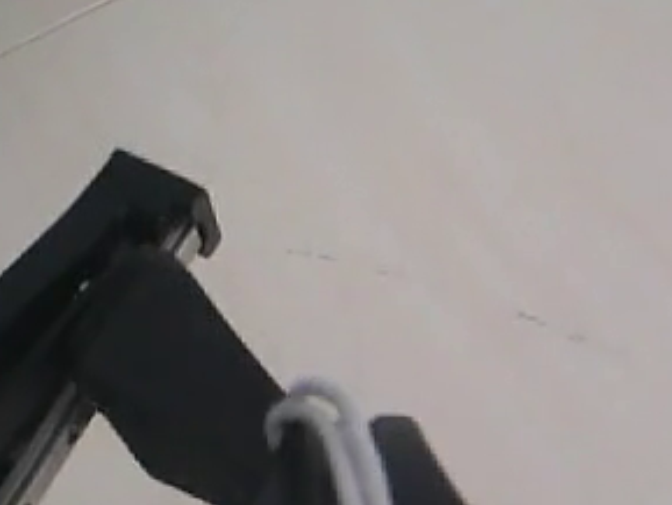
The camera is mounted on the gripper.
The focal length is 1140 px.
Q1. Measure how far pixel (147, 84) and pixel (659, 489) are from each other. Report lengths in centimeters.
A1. 39.5

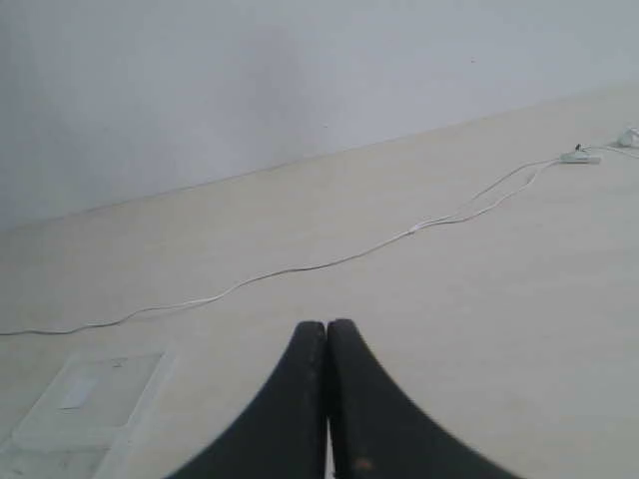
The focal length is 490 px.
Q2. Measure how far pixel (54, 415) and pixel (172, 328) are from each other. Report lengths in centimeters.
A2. 11.8

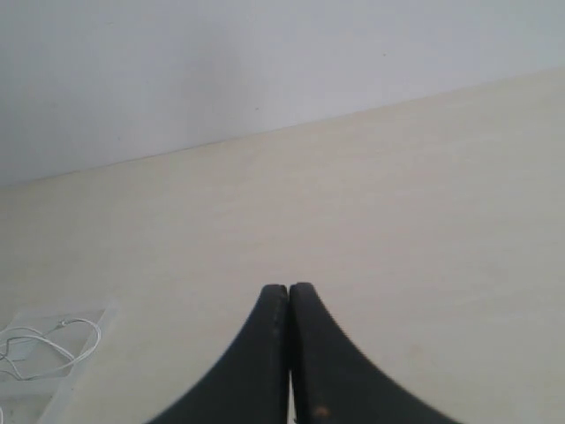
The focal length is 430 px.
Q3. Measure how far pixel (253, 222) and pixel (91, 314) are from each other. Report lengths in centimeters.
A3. 19.3

